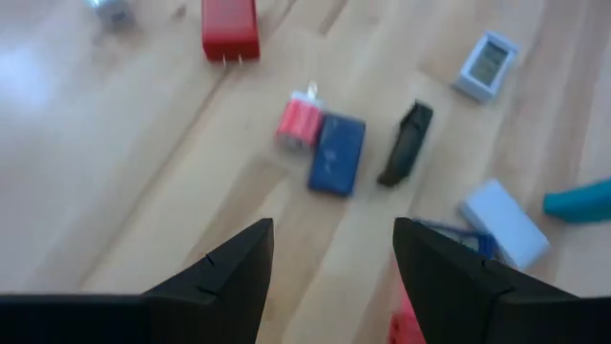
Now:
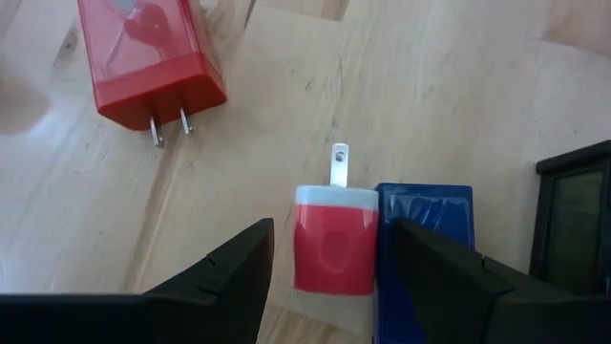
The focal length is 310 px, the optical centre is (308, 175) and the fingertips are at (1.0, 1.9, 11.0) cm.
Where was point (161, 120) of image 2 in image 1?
[226, 59]
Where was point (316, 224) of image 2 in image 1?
[297, 107]
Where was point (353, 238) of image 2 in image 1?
[311, 118]
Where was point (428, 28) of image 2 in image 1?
[366, 50]
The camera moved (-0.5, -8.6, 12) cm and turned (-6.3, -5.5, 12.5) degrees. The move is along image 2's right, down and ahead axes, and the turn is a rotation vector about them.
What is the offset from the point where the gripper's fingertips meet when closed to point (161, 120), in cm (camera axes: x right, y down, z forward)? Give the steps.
In image 1: (226, 59)
Lens distortion: small
With the camera's turn undone = (226, 59) rotated by (6.3, 5.5, -12.5) degrees = (227, 40)
Parallax in y = 40 - 120 = -80 px
Pixels from centre = 40 - 175 = -135 px
Depth = (focal length * move down - pixels from centre * move ahead) / parallax = (310 * (-8.6) - (-135) * 12) / (-80) = (-2666 - (-1620)) / (-80) = -1046 / (-80) = 13.1 cm
Right of the camera = (x - centre x) * depth / focal length = (161 - 308) * 13.1 / 310 = -6.2 cm
Down from the camera = (y - centre y) * depth / focal length = (120 - 175) * 13.1 / 310 = -2.3 cm
From the fingertips = (right, down, depth) - fingertips = (-6.2, -2.3, 13.1) - (1.0, 1.9, 11.0) = (-7.2, -4.2, 2.1) cm
Between the fingers? no
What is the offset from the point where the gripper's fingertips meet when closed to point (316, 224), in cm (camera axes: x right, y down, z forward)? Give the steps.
In image 1: (297, 107)
Lens distortion: small
With the camera's turn undone = (297, 107) rotated by (6.3, 5.5, -12.5) degrees = (308, 71)
Parallax in y = 71 - 224 = -153 px
Pixels from centre = 71 - 175 = -104 px
Depth = (focal length * move down - pixels from centre * move ahead) / parallax = (310 * (-8.6) - (-104) * 12) / (-153) = (-2666 - (-1248)) / (-153) = -1418 / (-153) = 9.3 cm
Right of the camera = (x - centre x) * depth / focal length = (316 - 308) * 9.3 / 310 = 0.2 cm
Down from the camera = (y - centre y) * depth / focal length = (224 - 175) * 9.3 / 310 = 1.5 cm
From the fingertips = (right, down, depth) - fingertips = (0.2, 1.5, 9.3) - (1.0, 1.9, 11.0) = (-0.8, -0.4, -1.7) cm
Between the fingers? yes
